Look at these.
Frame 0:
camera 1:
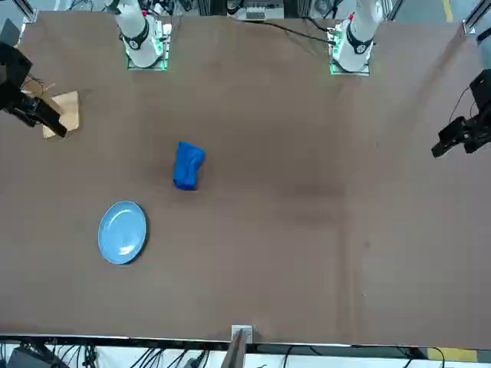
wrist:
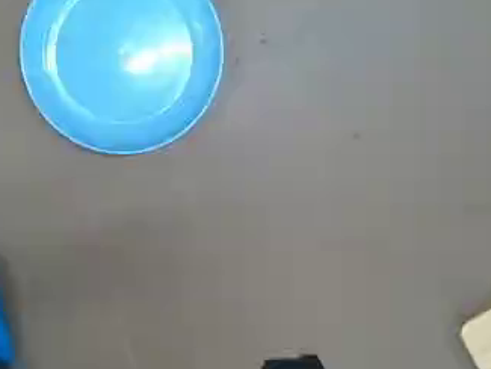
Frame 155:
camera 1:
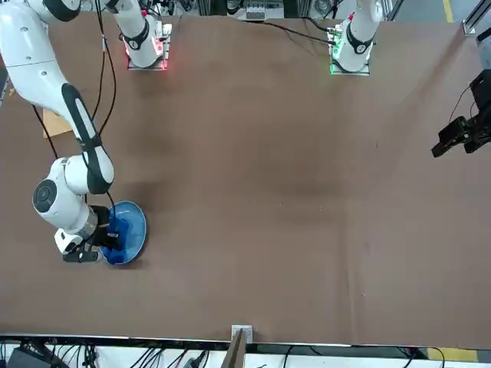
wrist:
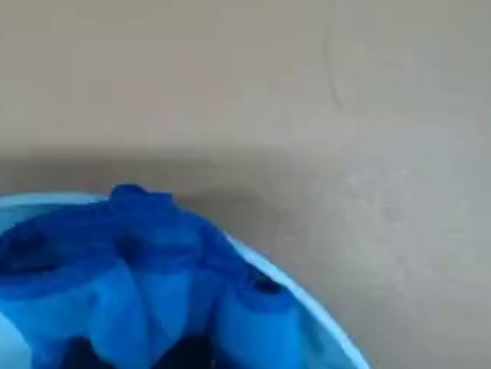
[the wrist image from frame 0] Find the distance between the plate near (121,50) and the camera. 22.5 in
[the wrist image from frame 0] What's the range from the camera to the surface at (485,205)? 25.8 in
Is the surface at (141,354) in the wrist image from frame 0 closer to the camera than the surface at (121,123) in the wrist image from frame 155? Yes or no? no
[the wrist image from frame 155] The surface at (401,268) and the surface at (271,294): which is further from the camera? the surface at (401,268)
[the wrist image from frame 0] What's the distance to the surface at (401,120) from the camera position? 24.8 in
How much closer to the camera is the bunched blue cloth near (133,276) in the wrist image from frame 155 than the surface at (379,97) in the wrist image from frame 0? 19.3 in
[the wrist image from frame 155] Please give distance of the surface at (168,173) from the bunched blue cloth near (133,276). 2.1 in
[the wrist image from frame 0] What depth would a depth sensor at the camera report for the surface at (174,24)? 22.6 in
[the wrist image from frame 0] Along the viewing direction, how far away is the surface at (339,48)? 24.0 in
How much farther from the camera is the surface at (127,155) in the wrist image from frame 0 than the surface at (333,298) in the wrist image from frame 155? 16.3 in
